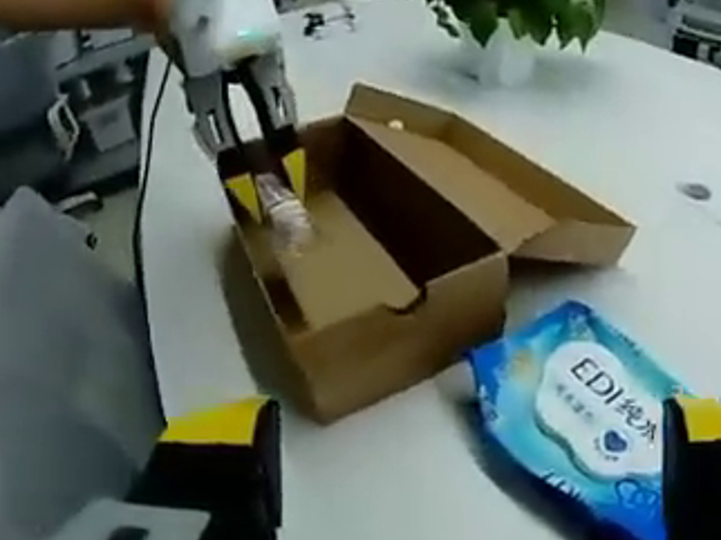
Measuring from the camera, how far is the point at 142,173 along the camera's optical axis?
676 millimetres

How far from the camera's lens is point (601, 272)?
1.278 feet

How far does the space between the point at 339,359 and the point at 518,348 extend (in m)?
0.118

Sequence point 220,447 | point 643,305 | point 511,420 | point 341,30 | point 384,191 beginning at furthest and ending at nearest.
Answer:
1. point 341,30
2. point 384,191
3. point 643,305
4. point 511,420
5. point 220,447

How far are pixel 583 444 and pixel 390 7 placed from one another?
161.7 cm

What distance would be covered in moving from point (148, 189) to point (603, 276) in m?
0.597

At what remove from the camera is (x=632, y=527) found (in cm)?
19.5

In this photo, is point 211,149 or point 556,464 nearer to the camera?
point 556,464

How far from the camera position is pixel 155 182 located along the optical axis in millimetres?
648

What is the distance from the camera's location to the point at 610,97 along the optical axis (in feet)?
2.267

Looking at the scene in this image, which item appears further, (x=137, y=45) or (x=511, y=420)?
(x=137, y=45)

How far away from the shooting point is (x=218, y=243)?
512mm

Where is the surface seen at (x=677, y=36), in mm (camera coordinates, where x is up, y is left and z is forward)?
(1686, -2272, 2563)

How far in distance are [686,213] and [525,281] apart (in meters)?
0.223

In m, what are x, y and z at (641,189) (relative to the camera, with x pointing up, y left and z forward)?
(0.089, -0.327, 0.476)

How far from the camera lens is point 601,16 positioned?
2.275 feet

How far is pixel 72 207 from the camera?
2132 mm

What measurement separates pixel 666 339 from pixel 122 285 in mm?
509

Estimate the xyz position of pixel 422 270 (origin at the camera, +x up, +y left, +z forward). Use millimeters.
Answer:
(0, -56, 427)

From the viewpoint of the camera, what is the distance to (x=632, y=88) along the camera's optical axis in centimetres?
72.0

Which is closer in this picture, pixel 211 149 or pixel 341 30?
pixel 211 149

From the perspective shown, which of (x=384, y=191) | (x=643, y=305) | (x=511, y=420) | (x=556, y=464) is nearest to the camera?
(x=556, y=464)

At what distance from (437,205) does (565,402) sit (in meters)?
0.184
